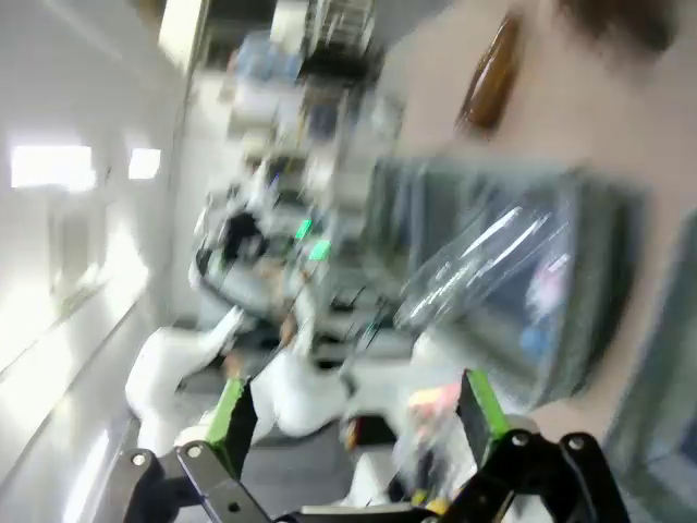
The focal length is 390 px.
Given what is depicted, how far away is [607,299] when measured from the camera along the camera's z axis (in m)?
0.303

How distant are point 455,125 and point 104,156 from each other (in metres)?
3.329

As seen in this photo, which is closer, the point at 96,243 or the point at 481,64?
the point at 481,64

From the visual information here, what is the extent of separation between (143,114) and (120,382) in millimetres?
2933

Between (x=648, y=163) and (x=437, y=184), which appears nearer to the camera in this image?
(x=648, y=163)

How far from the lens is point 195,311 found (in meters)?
5.715

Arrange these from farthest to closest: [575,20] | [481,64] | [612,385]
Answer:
[481,64]
[575,20]
[612,385]

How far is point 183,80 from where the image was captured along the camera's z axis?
15.132 feet

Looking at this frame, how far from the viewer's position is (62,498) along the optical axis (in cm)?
199.4

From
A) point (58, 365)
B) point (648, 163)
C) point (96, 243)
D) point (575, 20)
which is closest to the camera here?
point (648, 163)

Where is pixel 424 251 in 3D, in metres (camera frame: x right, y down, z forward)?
(0.108, -0.027, 0.548)

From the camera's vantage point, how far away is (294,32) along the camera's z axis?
14.333ft

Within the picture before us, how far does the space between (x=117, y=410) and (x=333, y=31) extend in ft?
16.835

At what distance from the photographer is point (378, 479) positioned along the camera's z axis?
3.416ft

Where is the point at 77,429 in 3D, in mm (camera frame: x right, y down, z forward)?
(-2236, 1320, 2493)

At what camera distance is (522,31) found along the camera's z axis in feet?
1.477

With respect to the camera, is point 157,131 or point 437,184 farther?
point 157,131

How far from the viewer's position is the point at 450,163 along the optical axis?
17.53 inches

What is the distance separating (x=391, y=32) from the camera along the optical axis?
3.625 metres

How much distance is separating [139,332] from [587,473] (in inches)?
199.38

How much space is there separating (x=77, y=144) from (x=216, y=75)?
2806 mm

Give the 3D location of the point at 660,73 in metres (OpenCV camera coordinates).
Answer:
(0.294, -0.185, 0.247)

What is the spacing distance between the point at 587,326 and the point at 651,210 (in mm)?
125
